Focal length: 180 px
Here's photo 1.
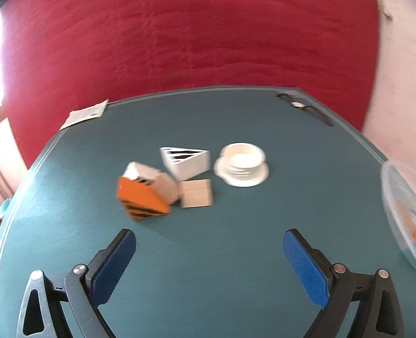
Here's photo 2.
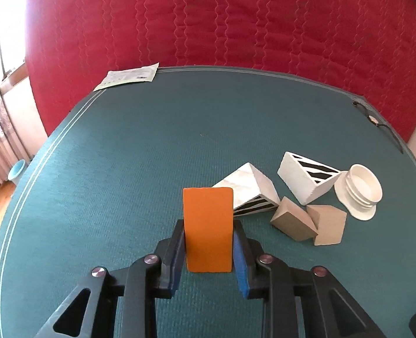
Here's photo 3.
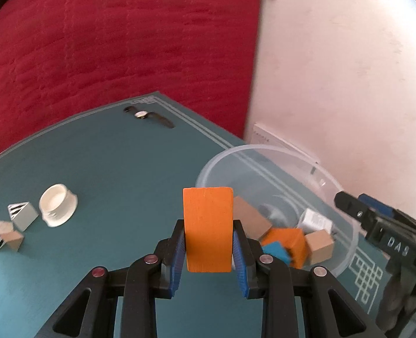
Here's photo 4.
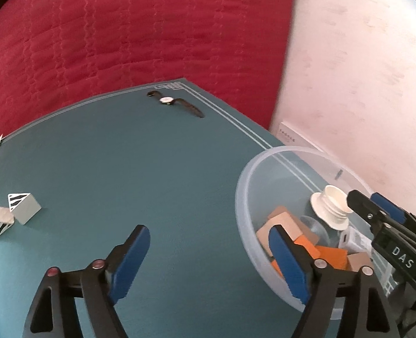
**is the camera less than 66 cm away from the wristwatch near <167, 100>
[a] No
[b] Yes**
[b] Yes

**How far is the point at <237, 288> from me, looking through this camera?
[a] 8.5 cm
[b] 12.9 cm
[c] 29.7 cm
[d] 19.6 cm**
[b] 12.9 cm

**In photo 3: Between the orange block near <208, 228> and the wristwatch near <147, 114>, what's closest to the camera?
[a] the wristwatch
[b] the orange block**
[b] the orange block

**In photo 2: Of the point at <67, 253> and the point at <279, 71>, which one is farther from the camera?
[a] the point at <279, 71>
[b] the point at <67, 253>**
[a] the point at <279, 71>

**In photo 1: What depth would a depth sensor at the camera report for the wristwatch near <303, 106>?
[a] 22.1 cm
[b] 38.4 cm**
[b] 38.4 cm

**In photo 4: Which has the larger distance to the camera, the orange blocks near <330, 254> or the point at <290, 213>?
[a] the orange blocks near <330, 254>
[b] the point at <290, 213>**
[b] the point at <290, 213>

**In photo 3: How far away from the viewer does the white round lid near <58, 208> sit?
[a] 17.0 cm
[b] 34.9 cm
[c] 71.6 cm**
[a] 17.0 cm

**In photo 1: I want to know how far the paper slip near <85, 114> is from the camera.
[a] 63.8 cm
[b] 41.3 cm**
[b] 41.3 cm

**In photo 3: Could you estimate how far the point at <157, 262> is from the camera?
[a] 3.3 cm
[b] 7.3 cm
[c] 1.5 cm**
[b] 7.3 cm

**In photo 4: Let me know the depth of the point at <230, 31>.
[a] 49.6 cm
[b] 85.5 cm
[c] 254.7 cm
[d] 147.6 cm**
[a] 49.6 cm

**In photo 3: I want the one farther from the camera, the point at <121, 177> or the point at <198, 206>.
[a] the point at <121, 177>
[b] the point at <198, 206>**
[a] the point at <121, 177>

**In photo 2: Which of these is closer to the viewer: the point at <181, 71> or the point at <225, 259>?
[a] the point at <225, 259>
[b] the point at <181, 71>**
[a] the point at <225, 259>

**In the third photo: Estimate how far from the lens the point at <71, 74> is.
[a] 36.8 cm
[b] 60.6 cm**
[a] 36.8 cm

